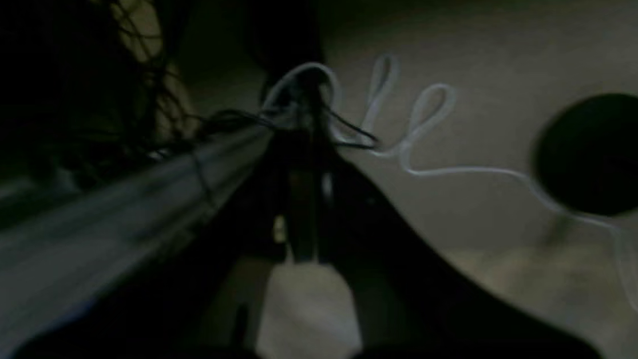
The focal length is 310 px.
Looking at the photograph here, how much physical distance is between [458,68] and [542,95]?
2.32 inches

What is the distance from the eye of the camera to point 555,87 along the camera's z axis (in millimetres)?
214

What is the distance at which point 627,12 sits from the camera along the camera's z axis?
192mm

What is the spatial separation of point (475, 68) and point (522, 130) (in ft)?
0.184

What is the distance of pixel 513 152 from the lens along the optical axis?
0.234 m

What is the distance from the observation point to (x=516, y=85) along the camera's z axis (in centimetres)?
21.9

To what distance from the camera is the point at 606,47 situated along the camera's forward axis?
0.658 ft

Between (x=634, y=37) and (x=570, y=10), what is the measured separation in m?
0.042

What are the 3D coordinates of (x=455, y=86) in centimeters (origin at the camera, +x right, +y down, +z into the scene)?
(9.8, -6.6, 22.7)

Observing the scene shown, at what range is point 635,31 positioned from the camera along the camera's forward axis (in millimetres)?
194

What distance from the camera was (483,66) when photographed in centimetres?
22.0

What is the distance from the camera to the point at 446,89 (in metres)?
0.228

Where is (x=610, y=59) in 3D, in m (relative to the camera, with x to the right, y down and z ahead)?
(0.186, -0.076, 0.202)

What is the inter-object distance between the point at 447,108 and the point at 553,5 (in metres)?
0.086

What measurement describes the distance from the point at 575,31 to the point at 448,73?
0.077 metres

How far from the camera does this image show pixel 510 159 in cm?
23.6

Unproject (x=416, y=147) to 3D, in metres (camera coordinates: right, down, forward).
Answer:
(0.076, -0.025, 0.248)
